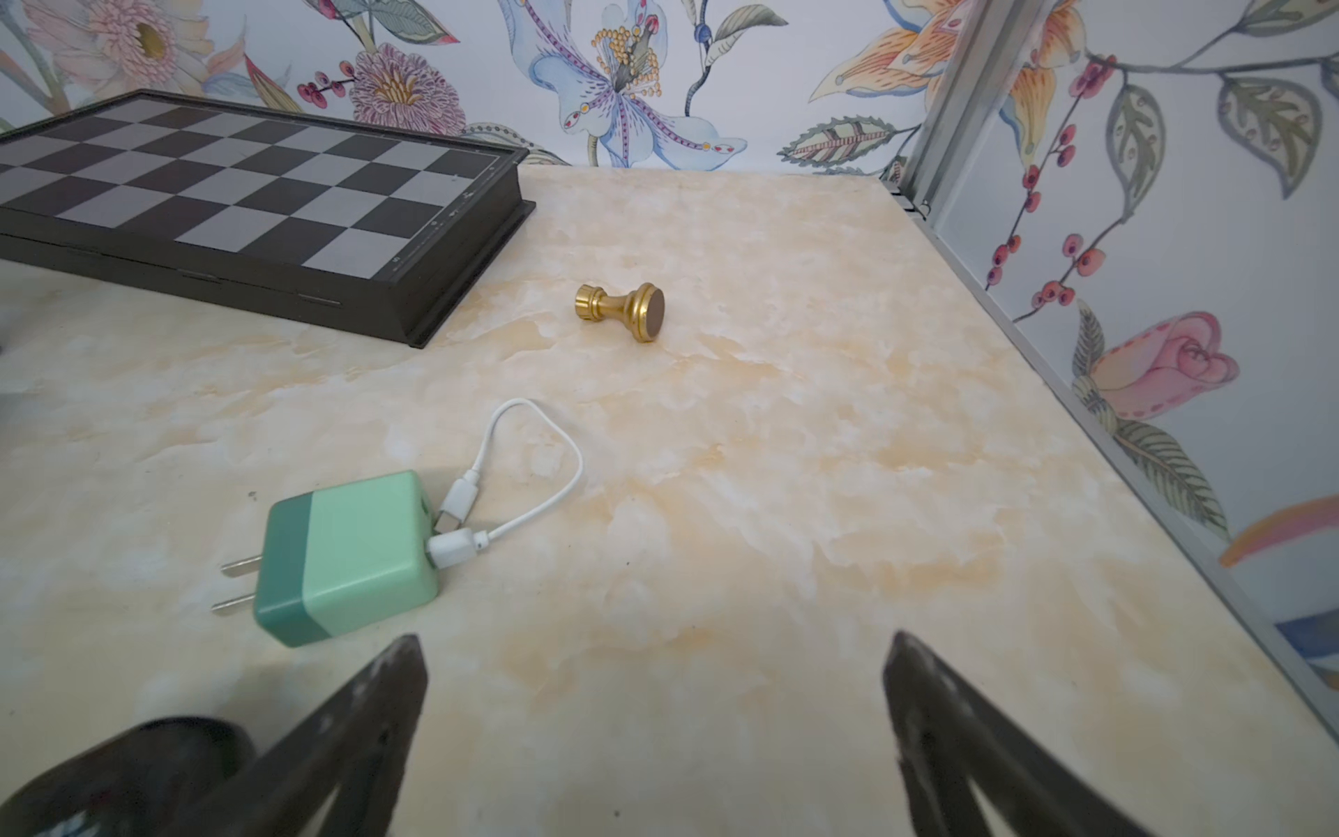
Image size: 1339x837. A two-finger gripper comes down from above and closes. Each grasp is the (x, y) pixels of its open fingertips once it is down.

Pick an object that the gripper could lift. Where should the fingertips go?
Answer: [[553, 318], [685, 319]]

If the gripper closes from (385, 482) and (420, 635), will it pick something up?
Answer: Yes

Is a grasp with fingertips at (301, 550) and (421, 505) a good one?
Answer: No

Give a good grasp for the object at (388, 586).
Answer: [[381, 472], [405, 663]]

